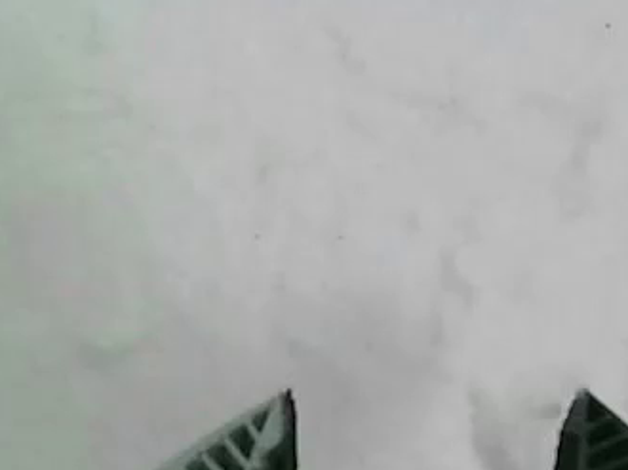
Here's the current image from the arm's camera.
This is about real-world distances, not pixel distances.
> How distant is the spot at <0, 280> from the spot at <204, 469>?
about 4.3 inches
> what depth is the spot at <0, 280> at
about 7.9 inches
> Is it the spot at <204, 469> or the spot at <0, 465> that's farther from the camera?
the spot at <0, 465>
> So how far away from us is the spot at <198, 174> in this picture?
about 7.7 inches
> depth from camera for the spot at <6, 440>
about 7.5 inches
